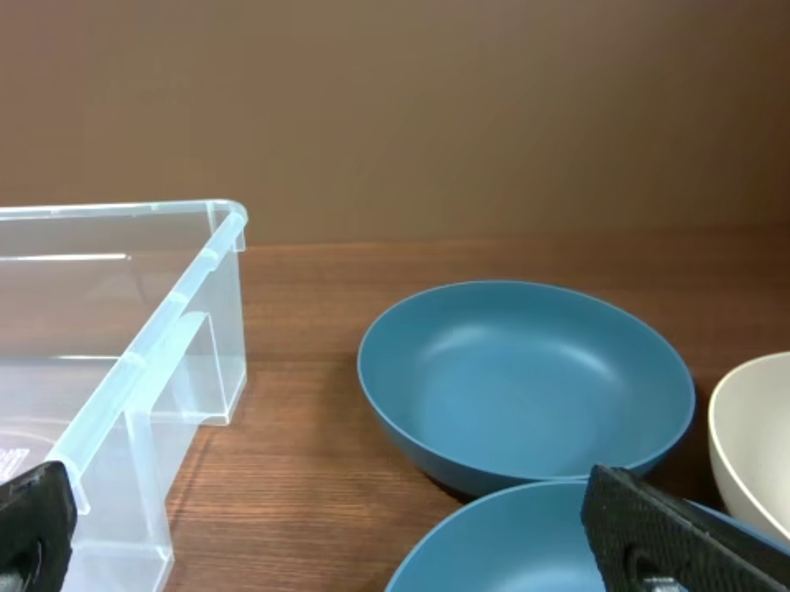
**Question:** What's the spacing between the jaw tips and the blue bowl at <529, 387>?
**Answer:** The straight-line distance between the gripper tips and the blue bowl at <529, 387> is 32.0 cm.

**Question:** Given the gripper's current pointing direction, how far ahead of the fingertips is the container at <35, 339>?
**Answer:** Depth-wise, along the approach, the container at <35, 339> lies in front of the fingers by 31.6 cm.

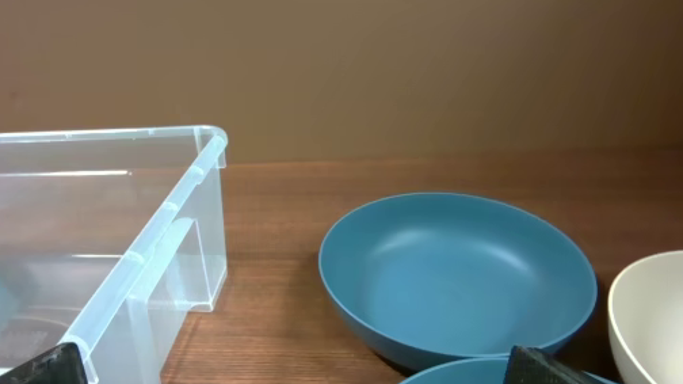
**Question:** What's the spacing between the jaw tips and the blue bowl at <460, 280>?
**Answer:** The straight-line distance between the gripper tips and the blue bowl at <460, 280> is 31.9 cm.

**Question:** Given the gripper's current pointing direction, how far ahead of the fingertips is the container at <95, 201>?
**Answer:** Depth-wise, along the approach, the container at <95, 201> lies in front of the fingers by 30.6 cm.

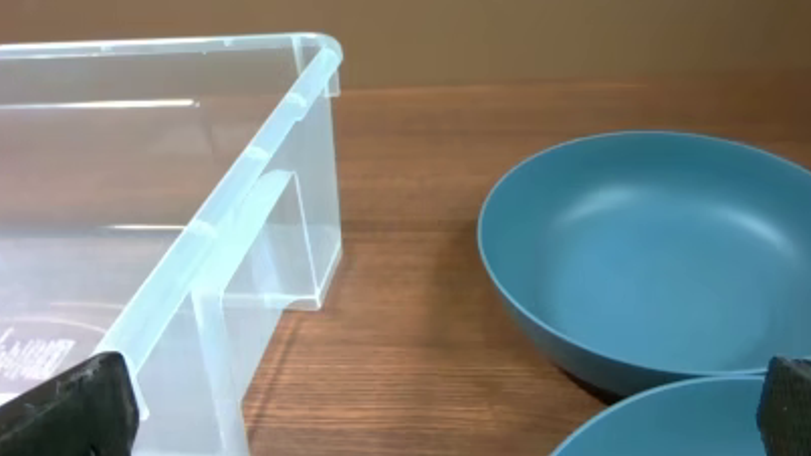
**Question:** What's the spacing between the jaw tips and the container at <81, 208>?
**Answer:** The straight-line distance between the gripper tips and the container at <81, 208> is 43.8 cm.

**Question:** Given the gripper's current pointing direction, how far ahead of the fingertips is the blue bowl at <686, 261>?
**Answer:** Depth-wise, along the approach, the blue bowl at <686, 261> lies in front of the fingers by 25.2 cm.

